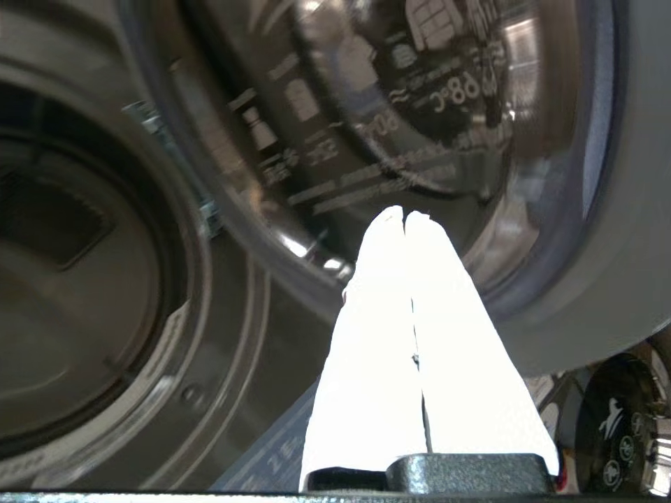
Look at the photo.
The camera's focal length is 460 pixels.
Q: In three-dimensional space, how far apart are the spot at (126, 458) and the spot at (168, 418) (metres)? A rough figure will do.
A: 0.06
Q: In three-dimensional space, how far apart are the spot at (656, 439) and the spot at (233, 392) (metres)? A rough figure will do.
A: 1.07
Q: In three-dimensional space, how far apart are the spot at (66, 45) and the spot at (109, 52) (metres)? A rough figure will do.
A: 0.04
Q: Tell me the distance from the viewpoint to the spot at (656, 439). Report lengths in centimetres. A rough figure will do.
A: 106
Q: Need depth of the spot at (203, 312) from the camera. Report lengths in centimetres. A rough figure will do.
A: 57
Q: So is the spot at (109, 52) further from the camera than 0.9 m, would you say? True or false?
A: false
